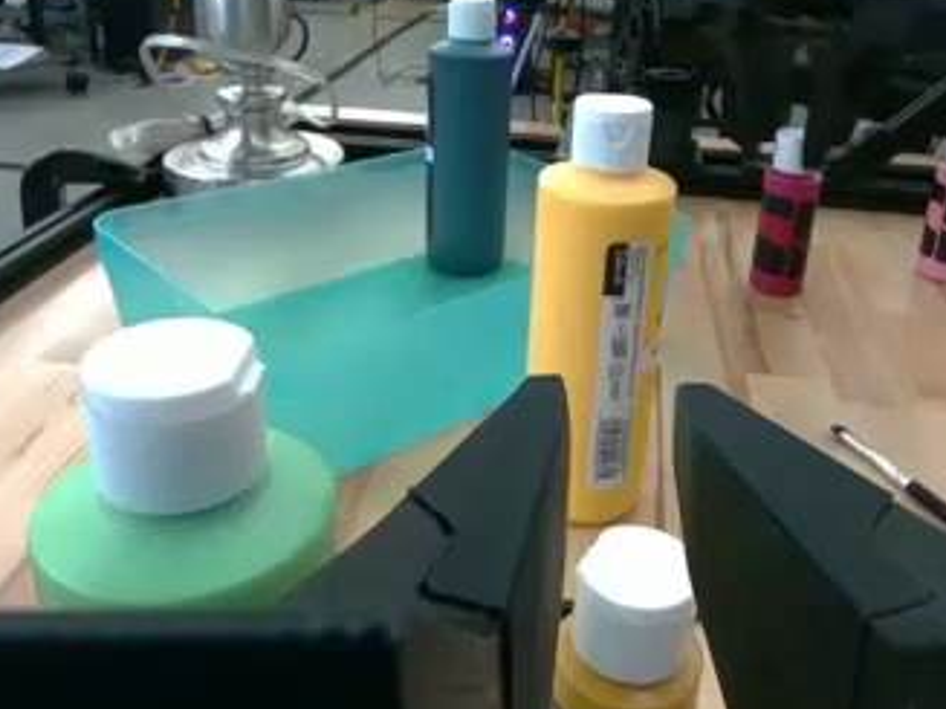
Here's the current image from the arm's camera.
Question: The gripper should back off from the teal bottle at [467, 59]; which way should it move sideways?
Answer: right

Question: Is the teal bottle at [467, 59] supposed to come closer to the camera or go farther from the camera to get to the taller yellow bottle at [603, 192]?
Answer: closer

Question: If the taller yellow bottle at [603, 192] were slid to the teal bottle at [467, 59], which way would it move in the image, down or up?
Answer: up

